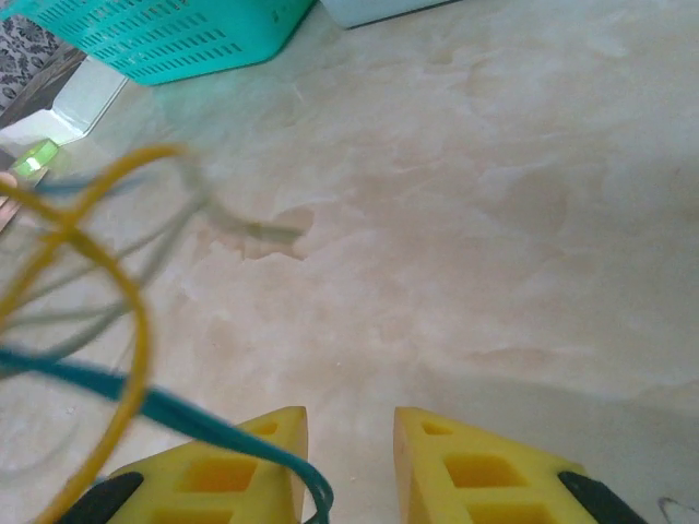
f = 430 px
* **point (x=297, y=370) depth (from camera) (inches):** 5.7
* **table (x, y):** (x=492, y=218)
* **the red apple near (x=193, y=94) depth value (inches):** Red apple not found
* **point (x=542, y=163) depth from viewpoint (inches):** 5.5
